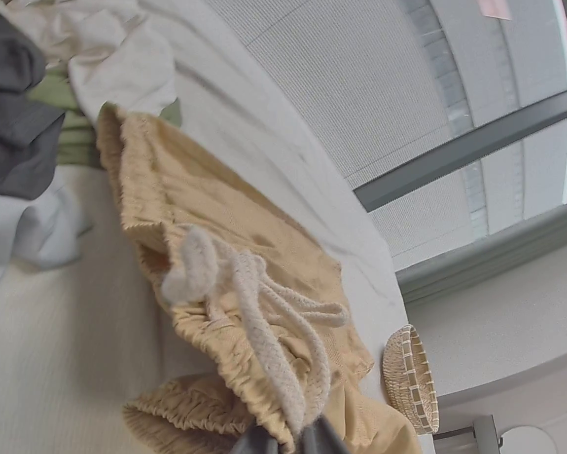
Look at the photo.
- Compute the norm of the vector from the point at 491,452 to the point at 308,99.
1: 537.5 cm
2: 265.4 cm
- 2
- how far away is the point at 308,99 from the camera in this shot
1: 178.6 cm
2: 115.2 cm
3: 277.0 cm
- 2
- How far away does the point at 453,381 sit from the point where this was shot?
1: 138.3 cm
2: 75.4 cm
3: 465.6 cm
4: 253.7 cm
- 1
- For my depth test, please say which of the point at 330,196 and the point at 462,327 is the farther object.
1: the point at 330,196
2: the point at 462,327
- 2
